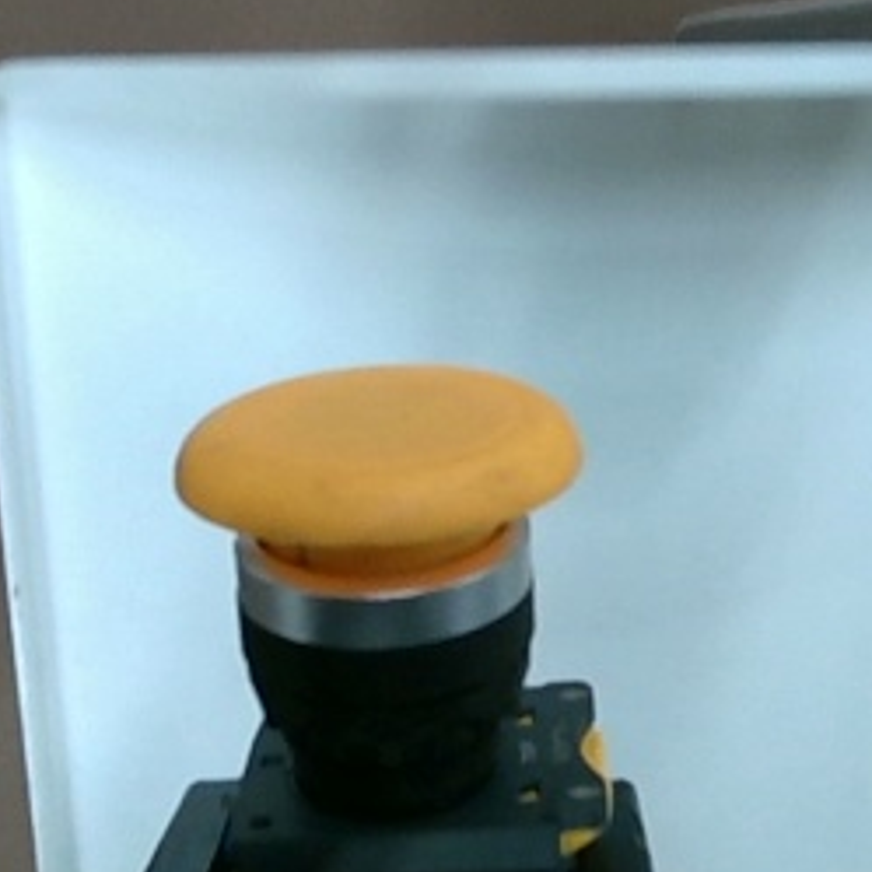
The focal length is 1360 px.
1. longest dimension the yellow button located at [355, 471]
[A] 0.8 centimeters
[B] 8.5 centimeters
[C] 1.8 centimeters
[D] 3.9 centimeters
[D]
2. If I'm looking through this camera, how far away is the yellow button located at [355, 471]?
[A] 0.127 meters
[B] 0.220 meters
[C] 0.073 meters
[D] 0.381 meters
[A]
